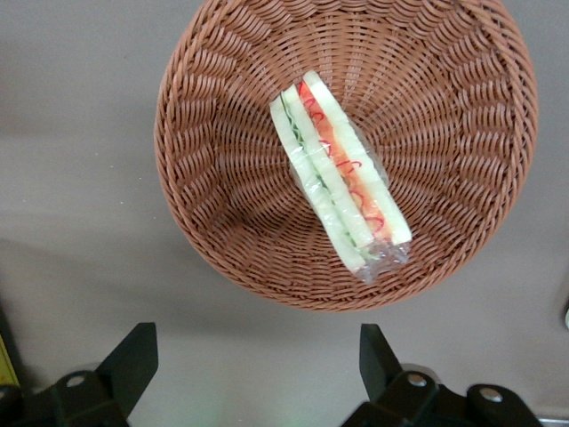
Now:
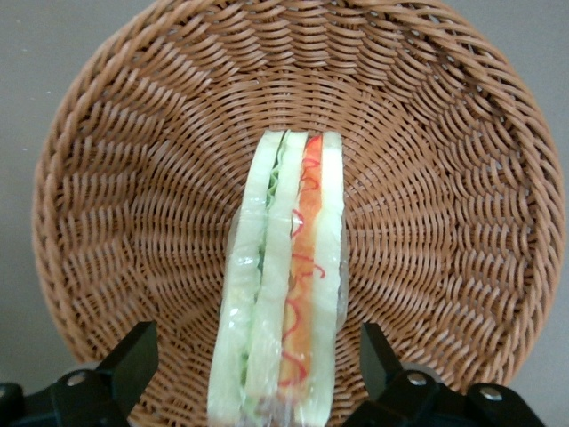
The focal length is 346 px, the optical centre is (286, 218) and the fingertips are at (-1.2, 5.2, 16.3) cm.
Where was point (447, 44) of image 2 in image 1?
out of view
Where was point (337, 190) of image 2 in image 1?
[335, 109]
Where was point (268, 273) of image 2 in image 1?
[329, 185]
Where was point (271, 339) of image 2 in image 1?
[353, 216]
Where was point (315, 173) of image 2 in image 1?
[316, 108]
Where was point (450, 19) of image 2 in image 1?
out of view
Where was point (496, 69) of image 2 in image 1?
out of view
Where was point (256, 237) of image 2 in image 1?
[310, 171]
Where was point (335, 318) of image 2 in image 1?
[381, 182]
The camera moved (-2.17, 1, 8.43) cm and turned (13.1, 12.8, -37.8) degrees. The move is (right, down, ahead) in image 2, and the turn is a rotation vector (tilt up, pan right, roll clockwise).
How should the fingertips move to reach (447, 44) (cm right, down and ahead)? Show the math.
Match in image 1: out of view, so can't triangulate
Depth: about 16.5 cm
Right of the camera = (x - centre x) * depth / focal length = (447 - 286) * 16.5 / 346 = 7.7 cm
Down from the camera = (y - centre y) * depth / focal length = (44 - 218) * 16.5 / 346 = -8.3 cm
From the fingertips = (right, down, depth) - fingertips = (7.7, -8.3, 16.5) - (-1.2, 5.2, 16.3) = (8.9, -13.5, 0.2) cm
Between the fingers? no
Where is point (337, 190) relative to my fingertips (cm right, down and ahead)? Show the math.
Match in image 1: (335, 109)
Lens distortion: small
Corrected for the turn = (335, 109) rotated by (-13.1, -12.8, 37.8) degrees = (291, 213)
Parallax in x = 291 - 337 = -46 px
Pixels from centre = 291 - 286 = 5 px
Depth = (focal length * move right - pixels from centre * move ahead) / parallax = (346 * (-2.17) - 5 * 8.43) / (-46) = (-750.82 - 42.15) / (-46) = -792.97 / (-46) = 17.2 cm
Right of the camera = (x - centre x) * depth / focal length = (337 - 286) * 17.2 / 346 = 2.5 cm
Down from the camera = (y - centre y) * depth / focal length = (190 - 218) * 17.2 / 346 = -1.4 cm
From the fingertips = (right, down, depth) - fingertips = (2.5, -1.4, 17.2) - (-1.2, 5.2, 16.3) = (3.7, -6.6, 0.9) cm
Between the fingers? no
